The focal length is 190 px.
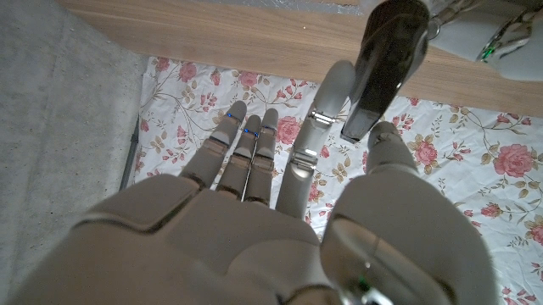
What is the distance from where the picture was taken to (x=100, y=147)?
23.55 inches

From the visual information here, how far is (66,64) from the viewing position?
0.478 m

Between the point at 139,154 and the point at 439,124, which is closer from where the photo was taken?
the point at 439,124

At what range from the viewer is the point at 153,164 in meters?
0.633

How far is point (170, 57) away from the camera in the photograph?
58.9 centimetres

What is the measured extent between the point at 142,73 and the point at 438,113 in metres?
0.929

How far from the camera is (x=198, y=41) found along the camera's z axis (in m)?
0.465

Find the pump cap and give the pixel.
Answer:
(386, 58)

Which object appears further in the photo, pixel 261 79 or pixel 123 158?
pixel 123 158

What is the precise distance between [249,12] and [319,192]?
43.7 centimetres

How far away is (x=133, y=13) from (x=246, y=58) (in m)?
0.251

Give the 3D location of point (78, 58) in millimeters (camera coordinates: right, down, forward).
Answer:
(-516, -245, 496)

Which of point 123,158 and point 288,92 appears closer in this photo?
point 288,92

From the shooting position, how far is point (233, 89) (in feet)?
1.944

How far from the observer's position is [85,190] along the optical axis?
1.909ft

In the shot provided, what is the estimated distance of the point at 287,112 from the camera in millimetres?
565

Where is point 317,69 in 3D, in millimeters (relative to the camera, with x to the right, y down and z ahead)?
(108, -207, 475)

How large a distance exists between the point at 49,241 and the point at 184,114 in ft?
1.596
